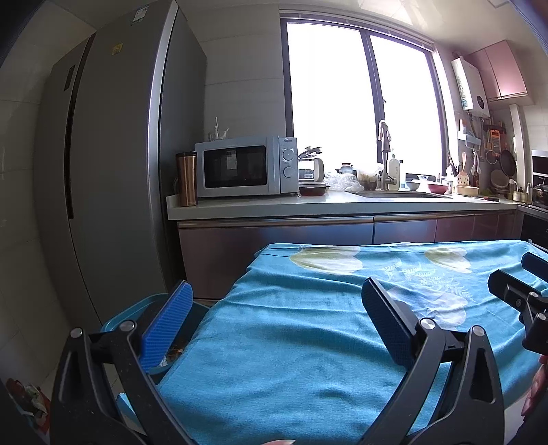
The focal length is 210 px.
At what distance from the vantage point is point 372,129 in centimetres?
129.9

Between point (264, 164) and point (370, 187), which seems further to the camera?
point (370, 187)

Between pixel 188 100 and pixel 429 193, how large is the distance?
4.964 ft

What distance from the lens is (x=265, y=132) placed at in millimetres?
1183

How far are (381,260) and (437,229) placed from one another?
58.3cm

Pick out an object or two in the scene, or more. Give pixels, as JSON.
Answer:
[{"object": "rounded teal plastic bin", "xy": [137, 313]}]

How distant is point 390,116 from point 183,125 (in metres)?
1.419

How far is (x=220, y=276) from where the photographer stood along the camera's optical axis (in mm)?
756

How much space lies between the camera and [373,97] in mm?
1239

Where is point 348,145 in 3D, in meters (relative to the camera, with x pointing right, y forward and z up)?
(0.497, 1.322, 0.521)

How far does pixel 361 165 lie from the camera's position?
3.904ft

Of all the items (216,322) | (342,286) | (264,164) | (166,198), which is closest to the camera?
(216,322)

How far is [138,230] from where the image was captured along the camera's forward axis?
613 mm

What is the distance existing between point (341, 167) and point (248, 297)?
44.81 inches

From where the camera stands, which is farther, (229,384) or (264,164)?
(264,164)

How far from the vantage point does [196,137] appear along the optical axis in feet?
3.349

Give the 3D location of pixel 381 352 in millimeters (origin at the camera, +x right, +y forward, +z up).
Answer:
(114, 176, -142)

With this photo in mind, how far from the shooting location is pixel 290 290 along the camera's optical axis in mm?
332
